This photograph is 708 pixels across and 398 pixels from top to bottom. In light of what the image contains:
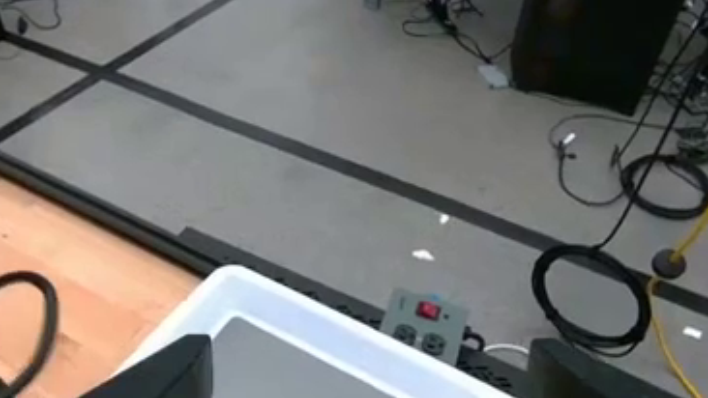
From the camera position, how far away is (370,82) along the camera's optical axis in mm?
2475

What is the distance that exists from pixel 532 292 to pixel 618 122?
1.059 meters

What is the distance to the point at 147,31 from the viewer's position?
8.842 ft

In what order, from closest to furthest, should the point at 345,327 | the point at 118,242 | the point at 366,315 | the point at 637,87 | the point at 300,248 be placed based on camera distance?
the point at 345,327 < the point at 118,242 < the point at 366,315 < the point at 300,248 < the point at 637,87

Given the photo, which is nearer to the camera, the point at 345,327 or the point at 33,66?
the point at 345,327

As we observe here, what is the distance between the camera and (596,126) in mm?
2326

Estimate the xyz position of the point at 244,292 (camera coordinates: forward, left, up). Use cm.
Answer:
(52.4, 9.3, -8.0)

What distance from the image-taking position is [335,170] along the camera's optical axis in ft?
6.739

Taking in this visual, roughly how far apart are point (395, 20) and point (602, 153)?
1.137 metres

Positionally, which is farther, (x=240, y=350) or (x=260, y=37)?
(x=260, y=37)

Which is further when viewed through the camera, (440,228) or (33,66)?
(33,66)

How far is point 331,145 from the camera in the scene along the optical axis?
215.2cm

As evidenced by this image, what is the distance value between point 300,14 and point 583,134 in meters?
1.346

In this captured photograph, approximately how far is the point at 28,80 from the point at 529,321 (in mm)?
2019

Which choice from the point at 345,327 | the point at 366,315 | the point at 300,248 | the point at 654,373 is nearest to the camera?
the point at 345,327

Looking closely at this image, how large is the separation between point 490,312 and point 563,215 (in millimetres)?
482

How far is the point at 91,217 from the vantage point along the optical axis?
2.032ft

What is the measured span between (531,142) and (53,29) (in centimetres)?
202.7

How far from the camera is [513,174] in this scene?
209.7 centimetres

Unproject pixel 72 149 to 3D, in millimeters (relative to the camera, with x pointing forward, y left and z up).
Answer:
(2066, 947, 166)

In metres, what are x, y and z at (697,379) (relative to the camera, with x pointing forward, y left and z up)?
(1.535, -0.832, -0.441)

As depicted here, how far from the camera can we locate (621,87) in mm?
2341

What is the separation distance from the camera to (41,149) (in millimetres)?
2057
